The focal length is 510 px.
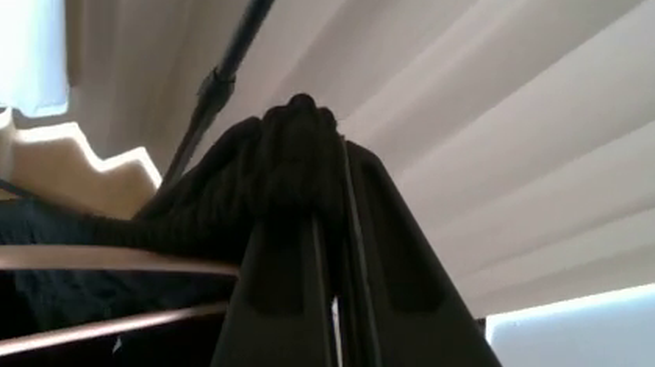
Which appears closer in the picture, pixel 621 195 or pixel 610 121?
pixel 610 121

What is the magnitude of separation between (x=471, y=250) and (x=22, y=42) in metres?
1.015

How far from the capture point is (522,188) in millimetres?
971

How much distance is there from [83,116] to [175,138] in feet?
0.670

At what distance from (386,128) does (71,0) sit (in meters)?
0.570

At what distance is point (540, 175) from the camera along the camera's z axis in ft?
3.030

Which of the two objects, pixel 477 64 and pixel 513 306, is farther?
pixel 513 306

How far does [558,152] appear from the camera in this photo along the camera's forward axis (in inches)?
33.91

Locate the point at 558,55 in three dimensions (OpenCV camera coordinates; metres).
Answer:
(0.302, -0.168, 0.688)

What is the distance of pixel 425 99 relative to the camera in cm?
85.2

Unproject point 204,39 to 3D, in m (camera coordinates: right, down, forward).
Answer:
(-0.210, -0.246, 0.861)

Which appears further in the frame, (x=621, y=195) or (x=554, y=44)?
(x=621, y=195)

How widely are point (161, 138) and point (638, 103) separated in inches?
37.06

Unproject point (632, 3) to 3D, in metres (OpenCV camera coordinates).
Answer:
(0.346, -0.204, 0.600)

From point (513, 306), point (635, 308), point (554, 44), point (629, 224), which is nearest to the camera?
point (554, 44)

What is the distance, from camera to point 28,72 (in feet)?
2.609

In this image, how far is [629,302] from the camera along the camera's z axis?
3.839 feet

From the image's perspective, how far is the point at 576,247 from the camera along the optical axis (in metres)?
1.103

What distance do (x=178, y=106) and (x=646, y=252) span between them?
98.8 centimetres

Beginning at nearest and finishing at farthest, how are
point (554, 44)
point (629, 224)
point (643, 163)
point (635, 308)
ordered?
1. point (554, 44)
2. point (643, 163)
3. point (629, 224)
4. point (635, 308)

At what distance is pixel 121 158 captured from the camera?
4.206ft

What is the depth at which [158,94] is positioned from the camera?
1.059 m

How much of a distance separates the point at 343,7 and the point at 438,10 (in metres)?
0.153
